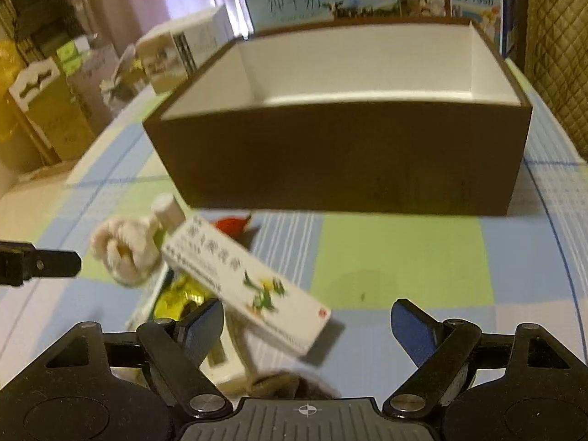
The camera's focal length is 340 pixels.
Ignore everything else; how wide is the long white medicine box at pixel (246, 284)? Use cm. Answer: roughly 4.0 centimetres
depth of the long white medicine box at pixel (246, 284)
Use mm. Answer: roughly 231 millimetres
